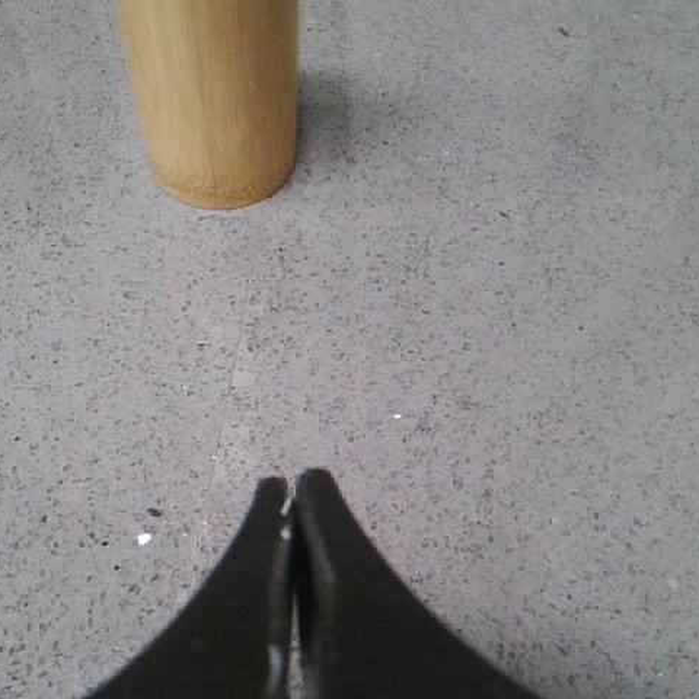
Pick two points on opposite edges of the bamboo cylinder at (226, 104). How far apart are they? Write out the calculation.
True size ≈ 7.6 cm
Edges: (137, 104), (296, 104)
Apparent size = 296 - 137 = 159 px
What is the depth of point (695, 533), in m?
0.273
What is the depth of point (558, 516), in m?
0.276
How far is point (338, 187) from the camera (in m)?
0.379
